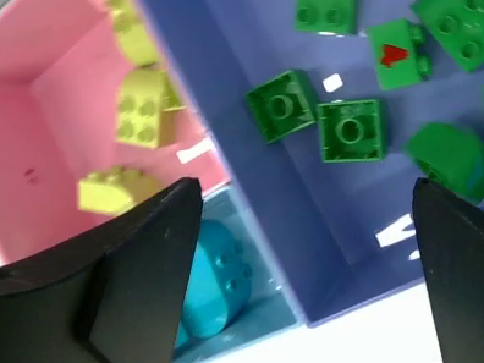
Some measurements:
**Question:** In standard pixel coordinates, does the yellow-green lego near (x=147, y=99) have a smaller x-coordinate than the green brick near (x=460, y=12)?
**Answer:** yes

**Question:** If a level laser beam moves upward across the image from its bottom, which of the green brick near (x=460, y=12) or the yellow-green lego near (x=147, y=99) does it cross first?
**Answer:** the yellow-green lego

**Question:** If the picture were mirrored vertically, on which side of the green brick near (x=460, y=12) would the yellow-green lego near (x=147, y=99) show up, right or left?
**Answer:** left

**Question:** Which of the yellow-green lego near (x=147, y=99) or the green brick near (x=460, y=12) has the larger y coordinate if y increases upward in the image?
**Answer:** the green brick

